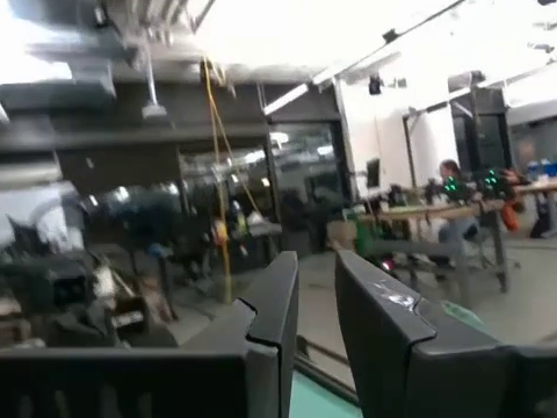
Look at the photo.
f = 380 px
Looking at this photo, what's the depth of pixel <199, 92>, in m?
4.57 meters.
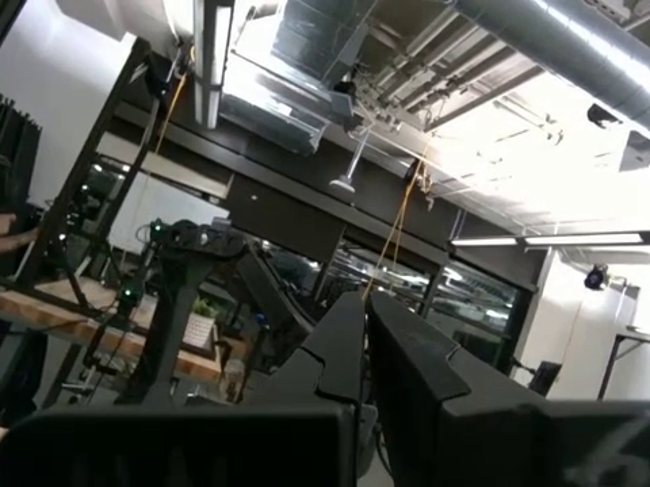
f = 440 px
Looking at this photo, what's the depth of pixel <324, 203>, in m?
5.13 meters.
